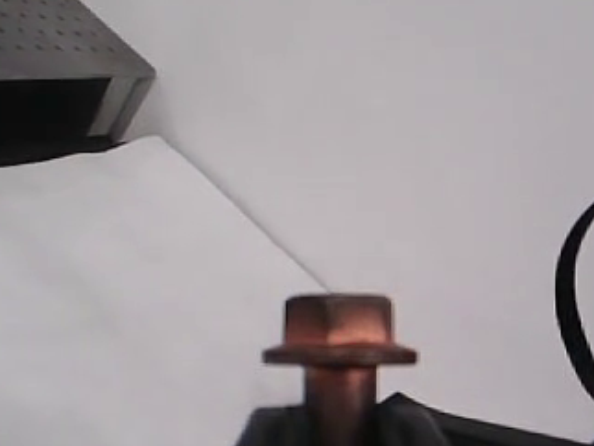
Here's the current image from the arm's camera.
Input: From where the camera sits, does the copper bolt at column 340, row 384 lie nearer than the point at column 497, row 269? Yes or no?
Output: Yes.
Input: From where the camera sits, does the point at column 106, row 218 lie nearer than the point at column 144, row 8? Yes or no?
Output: Yes.
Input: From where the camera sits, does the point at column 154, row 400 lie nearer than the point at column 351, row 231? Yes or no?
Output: Yes.
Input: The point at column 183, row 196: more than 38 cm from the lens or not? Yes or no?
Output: Yes.
